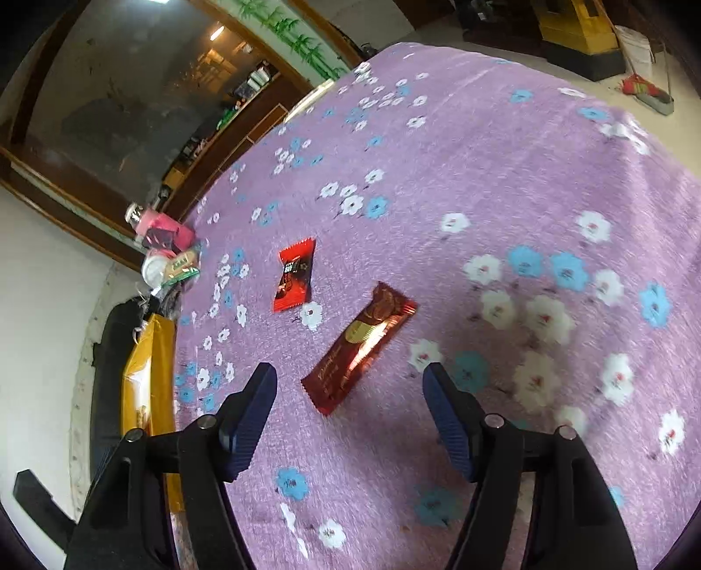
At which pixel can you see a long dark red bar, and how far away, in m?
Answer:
(361, 346), 0.153m
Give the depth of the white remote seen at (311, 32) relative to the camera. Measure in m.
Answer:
White remote not visible
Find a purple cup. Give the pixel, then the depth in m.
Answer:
Purple cup not visible
